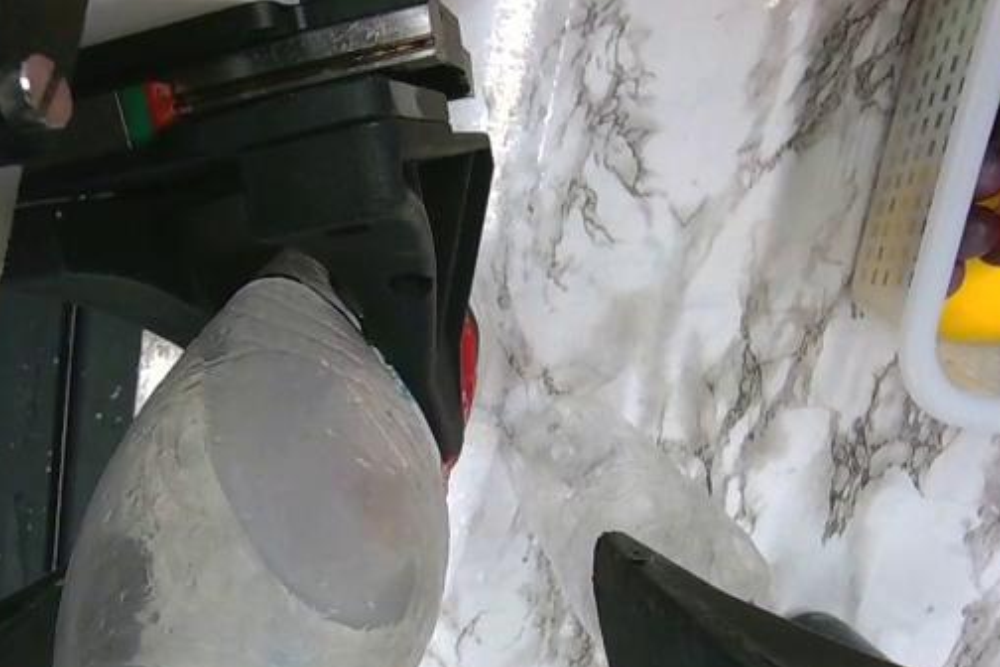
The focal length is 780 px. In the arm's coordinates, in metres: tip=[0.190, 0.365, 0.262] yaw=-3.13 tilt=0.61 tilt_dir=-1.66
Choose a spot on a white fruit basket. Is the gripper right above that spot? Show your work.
White fruit basket: pixel (975, 384)
Where the gripper would land: (368, 549)
Gap right in the image ≈ 0.248 m
Gap up in the image ≈ -0.002 m
Image right, in the arm's axes = (cos(yaw), sin(yaw)) = (cos(-3.13), sin(-3.13)) = (-1.000, -0.012)
Image up, in the arm's axes = (-sin(yaw), cos(yaw)) = (0.012, -1.000)
Move = gap right · image right + gap up · image up = 0.248 · (-1.000, -0.012) + (-0.002) · (0.012, -1.000) = (-0.248, -0.001) m
Target = tip + move = (0.190, 0.365) + (-0.248, -0.001) = (-0.058, 0.364) m
Length of the move = √((-0.248)² + (-0.001)²) = 0.248 m
Lined up (within 0.02 m)? 0.248 ≥ 0.02, so no
